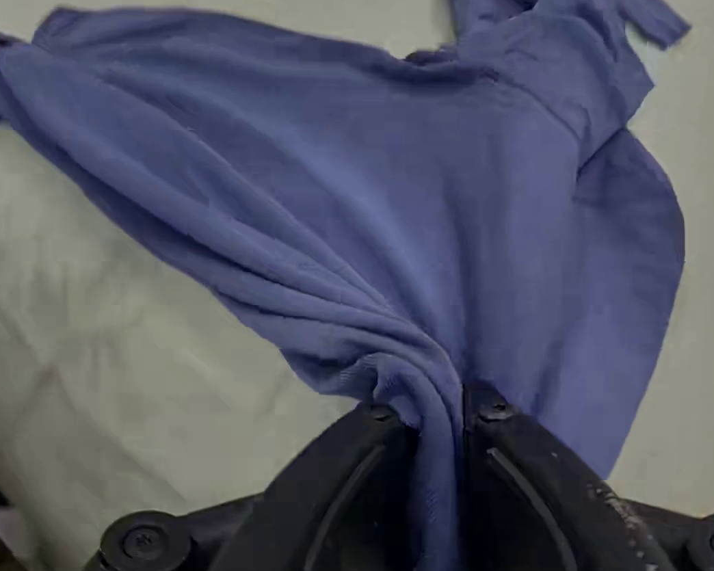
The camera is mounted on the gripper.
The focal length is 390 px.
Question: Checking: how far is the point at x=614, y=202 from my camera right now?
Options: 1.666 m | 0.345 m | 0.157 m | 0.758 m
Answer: 0.157 m

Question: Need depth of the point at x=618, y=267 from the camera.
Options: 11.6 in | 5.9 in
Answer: 5.9 in

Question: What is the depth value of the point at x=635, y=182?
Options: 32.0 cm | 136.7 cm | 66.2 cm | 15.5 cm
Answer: 15.5 cm

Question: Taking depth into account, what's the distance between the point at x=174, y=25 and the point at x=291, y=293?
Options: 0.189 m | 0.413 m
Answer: 0.189 m

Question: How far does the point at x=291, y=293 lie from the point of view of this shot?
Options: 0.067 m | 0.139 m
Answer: 0.139 m

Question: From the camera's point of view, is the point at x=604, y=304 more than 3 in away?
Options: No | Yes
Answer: Yes

